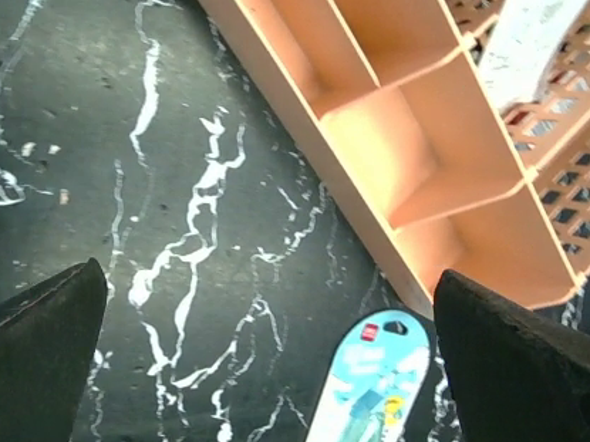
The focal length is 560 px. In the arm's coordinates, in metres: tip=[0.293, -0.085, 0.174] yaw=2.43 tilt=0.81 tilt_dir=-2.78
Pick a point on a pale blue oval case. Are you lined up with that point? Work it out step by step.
Pale blue oval case: at (383, 358)
Spot straight below the gripper: (135, 188)
Error right in the picture: about 0.161 m
Error up in the picture: about -0.127 m
Picture right, in the arm's axes = (cos(yaw), sin(yaw)) = (cos(2.43), sin(2.43)) = (-0.757, 0.653)
Picture up, in the arm's axes = (-sin(yaw), cos(yaw)) = (-0.653, -0.757)
Move = error right * picture right + error up * picture up = 0.161 * (-0.757, 0.653) + (-0.127) * (-0.653, -0.757) = (-0.039, 0.201) m
New position = tip + move = (0.293, -0.085) + (-0.039, 0.201) = (0.254, 0.116) m
Distance to move = sqrt((-0.039)^2 + 0.201^2) = 0.205 m
Lined up (within 0.02 m)? 0.205 >= 0.02, so no
